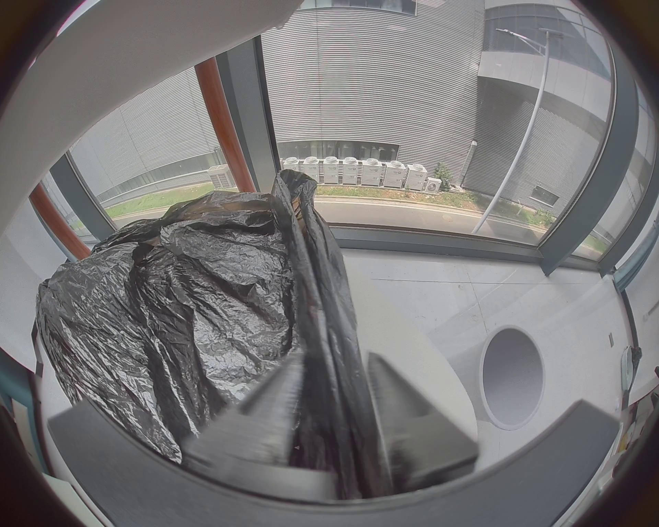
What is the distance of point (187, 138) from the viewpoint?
427 millimetres

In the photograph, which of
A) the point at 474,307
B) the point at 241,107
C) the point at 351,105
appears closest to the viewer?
the point at 241,107

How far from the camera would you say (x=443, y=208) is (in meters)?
0.61

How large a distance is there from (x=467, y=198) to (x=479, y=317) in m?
0.45

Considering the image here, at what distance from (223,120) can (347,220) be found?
58.2cm

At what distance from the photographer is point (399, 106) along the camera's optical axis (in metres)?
0.37

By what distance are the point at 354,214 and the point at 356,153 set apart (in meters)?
0.24

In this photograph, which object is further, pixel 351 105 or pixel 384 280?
pixel 384 280

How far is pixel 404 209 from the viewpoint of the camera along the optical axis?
0.64 m

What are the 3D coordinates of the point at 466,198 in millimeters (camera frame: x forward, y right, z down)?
(556, 529, -249)

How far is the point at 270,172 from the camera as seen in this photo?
503mm

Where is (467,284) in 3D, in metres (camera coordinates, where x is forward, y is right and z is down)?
(0.616, 0.568, 0.085)

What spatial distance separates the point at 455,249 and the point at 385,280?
1.195ft

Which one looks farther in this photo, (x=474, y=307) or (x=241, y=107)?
(x=474, y=307)

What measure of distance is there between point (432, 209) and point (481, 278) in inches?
14.87

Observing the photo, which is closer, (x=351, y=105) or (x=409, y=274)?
(x=351, y=105)

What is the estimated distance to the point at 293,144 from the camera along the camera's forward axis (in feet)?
1.60

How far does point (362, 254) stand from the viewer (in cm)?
71.4

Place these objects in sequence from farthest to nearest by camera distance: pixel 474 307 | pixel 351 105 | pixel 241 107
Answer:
1. pixel 474 307
2. pixel 351 105
3. pixel 241 107

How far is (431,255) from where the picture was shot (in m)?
0.70

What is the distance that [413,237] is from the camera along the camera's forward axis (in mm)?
696

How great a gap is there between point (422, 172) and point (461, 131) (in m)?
0.19

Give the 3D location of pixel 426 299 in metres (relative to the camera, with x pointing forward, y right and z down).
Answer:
(0.588, 0.349, 0.129)
